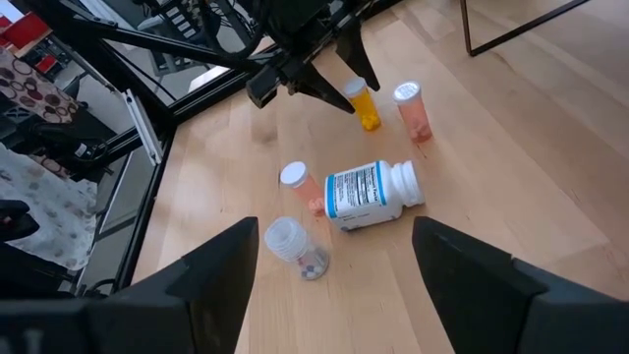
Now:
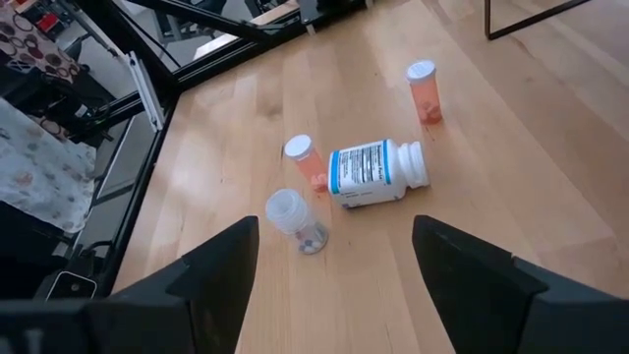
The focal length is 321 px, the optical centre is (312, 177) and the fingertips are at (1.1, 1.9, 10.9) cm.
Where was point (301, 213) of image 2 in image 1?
[301, 239]
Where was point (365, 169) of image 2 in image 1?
[360, 192]
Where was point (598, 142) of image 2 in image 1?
[585, 149]
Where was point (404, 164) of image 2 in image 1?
[398, 184]
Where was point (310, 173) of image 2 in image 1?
[307, 198]
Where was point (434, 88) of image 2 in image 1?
[422, 107]
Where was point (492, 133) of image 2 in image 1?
[482, 146]
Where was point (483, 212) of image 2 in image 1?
[479, 227]
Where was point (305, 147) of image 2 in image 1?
[300, 173]
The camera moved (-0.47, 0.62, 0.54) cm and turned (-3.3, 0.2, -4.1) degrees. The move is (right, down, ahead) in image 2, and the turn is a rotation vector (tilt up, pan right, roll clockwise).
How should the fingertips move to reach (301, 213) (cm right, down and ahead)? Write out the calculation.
Match in image 1: (301, 239)
Lens distortion: small
Without the rotation = (301, 239) rotated by (3.3, -0.2, 4.1) degrees = (296, 219)
Parallax in y = 219 - 213 = 6 px, too small to triangulate
Estimated depth ≈ 25.6 cm
Right of the camera = (x - centre x) × depth / focal length = (301 - 312) × 25.6 / 321 = -0.9 cm
Down from the camera = (y - centre y) × depth / focal length = (213 - 177) × 25.6 / 321 = 2.9 cm
Offset = (right, down, depth) - fingertips = (-0.9, 2.9, 25.6) - (1.1, 1.9, 10.9) = (-2.0, 1.0, 14.7) cm
Between the fingers? no
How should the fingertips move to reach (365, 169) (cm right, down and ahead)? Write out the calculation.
Match in image 1: (360, 192)
Lens distortion: small
Without the rotation = (360, 192) rotated by (3.3, -0.2, 4.1) degrees = (358, 177)
Parallax in y = 177 - 169 = 8 px, too small to triangulate
Estimated depth ≈ 27.2 cm
Right of the camera = (x - centre x) × depth / focal length = (365 - 312) × 27.2 / 321 = 4.5 cm
Down from the camera = (y - centre y) × depth / focal length = (169 - 177) × 27.2 / 321 = -0.7 cm
Offset = (right, down, depth) - fingertips = (4.5, -0.7, 27.2) - (1.1, 1.9, 10.9) = (3.4, -2.6, 16.3) cm
Between the fingers? no
